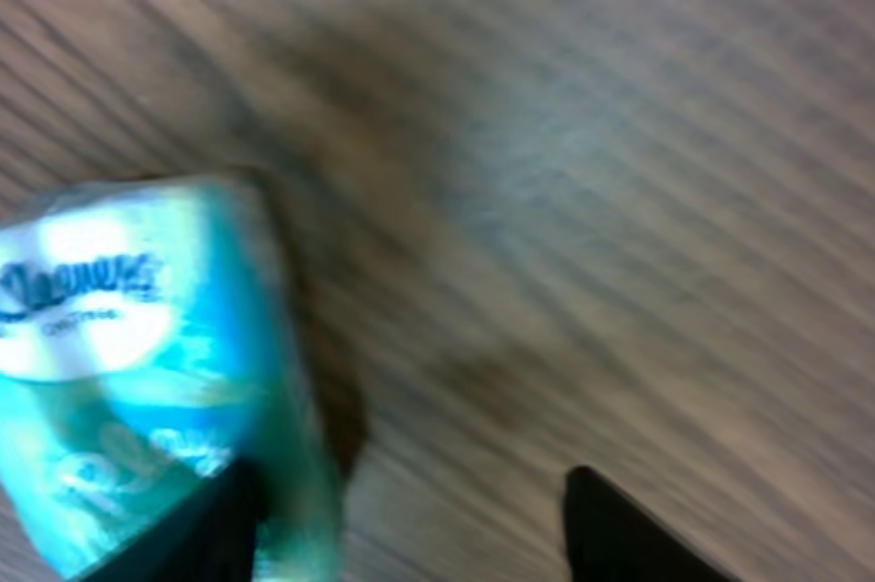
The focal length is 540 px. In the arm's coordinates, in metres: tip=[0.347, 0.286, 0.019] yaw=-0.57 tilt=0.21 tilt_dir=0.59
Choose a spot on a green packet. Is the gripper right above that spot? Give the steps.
Green packet: pixel (100, 308)
Spot straight below the gripper: (414, 428)
Error right in the image: about -0.050 m
Error up in the image: about 0.035 m
Image right, in the arm's axes = (cos(yaw), sin(yaw)) = (cos(-0.57), sin(-0.57)) = (0.842, -0.540)
Image up, in the arm's axes = (-sin(yaw), cos(yaw)) = (0.540, 0.842)
Move = error right * image right + error up * image up = -0.050 * (0.842, -0.540) + 0.035 * (0.540, 0.842) = (-0.023, 0.056) m
Goal = tip + move = (0.347, 0.286) + (-0.023, 0.056) = (0.324, 0.342) m
Length of the move = sqrt((-0.023)^2 + 0.056^2) = 0.061 m
Lined up (within 0.02 m)? 0.061 >= 0.02, so no
